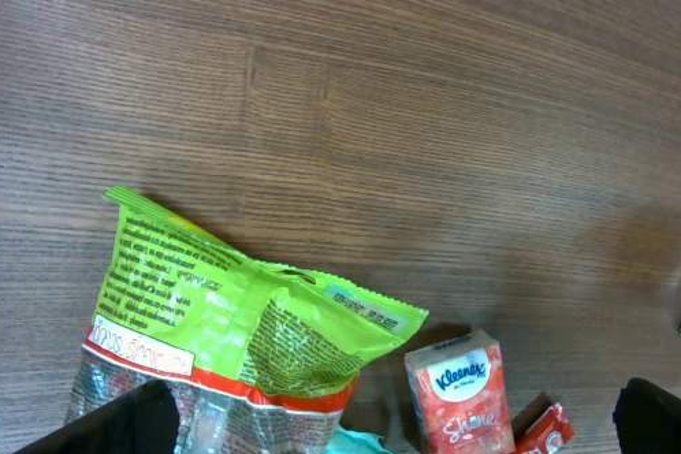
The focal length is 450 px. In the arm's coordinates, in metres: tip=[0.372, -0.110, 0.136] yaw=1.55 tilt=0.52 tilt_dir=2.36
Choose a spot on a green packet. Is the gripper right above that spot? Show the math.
Green packet: pixel (256, 328)
Spot straight below the gripper: (306, 301)
Offset right in the picture ≈ -0.022 m
Offset up in the picture ≈ -0.009 m
Picture right, in the arm's axes = (cos(yaw), sin(yaw)) = (cos(1.55), sin(1.55)) = (0.021, 1.000)
Picture up, in the arm's axes = (-sin(yaw), cos(yaw)) = (-1.000, 0.021)
Move = offset right × picture right + offset up × picture up = -0.022 × (0.021, 1.000) + (-0.009) × (-1.000, 0.021) = (0.009, -0.022) m
New position = tip + move = (0.372, -0.110) + (0.009, -0.022) = (0.381, -0.132) m
Distance to move = √(0.009² + (-0.022)²) = 0.024 m
Lined up (within 0.02 m)? 0.024 ≥ 0.02, so no
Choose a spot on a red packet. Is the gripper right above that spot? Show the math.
Red packet: pixel (454, 368)
Spot straight below the gripper: (306, 301)
Offset right in the picture ≈ 0.082 m
Offset up in the picture ≈ -0.045 m
Picture right, in the arm's axes = (cos(yaw), sin(yaw)) = (cos(1.55), sin(1.55)) = (0.021, 1.000)
Picture up, in the arm's axes = (-sin(yaw), cos(yaw)) = (-1.000, 0.021)
Move = offset right × picture right + offset up × picture up = 0.082 × (0.021, 1.000) + (-0.045) × (-1.000, 0.021) = (0.047, 0.081) m
New position = tip + move = (0.372, -0.110) + (0.047, 0.081) = (0.419, -0.029) m
Distance to move = √(0.047² + 0.081²) = 0.094 m
Lined up (within 0.02 m)? 0.094 ≥ 0.02, so no
